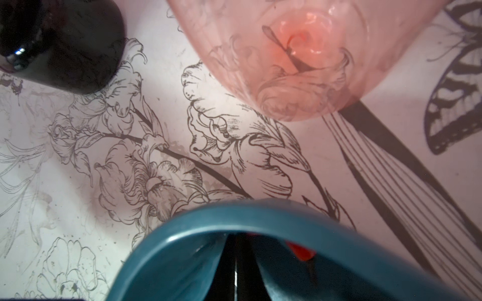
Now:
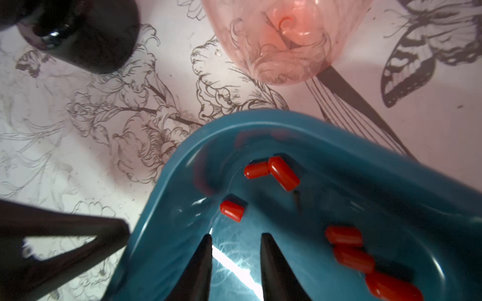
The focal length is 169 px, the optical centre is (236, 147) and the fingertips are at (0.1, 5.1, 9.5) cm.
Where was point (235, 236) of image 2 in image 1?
out of view
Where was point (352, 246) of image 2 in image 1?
out of view
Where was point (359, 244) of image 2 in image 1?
out of view
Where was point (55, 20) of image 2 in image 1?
[19, 37]
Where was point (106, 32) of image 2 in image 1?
[84, 49]
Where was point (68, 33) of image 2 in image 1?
[37, 51]
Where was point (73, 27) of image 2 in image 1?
[43, 44]
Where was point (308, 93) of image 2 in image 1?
[324, 130]
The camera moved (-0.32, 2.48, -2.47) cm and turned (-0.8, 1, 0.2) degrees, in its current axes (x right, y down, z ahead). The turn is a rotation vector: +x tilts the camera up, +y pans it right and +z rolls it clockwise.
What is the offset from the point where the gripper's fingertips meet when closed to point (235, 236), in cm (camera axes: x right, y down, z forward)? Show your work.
In image 1: out of view, so can't triangulate
Depth by eye ~ 12.7 cm
Right of the camera ~ -0.1 cm
Down from the camera ~ 6.3 cm
From the fingertips = (right, down, depth) - fingertips = (-0.1, 6.3, 12.7) - (0.1, 5.1, 9.5) = (-0.2, 1.2, 3.2) cm
Would closing now pinch that exact spot? no
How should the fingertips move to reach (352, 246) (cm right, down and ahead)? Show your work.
In image 1: out of view, so can't triangulate
Depth by eye ~ 10.1 cm
Right of the camera ~ 6.9 cm
Down from the camera ~ 5.5 cm
From the fingertips = (right, down, depth) - fingertips = (6.9, 5.5, 10.1) - (0.1, 5.1, 9.5) = (6.8, 0.4, 0.6) cm
Would closing now pinch that exact spot? no
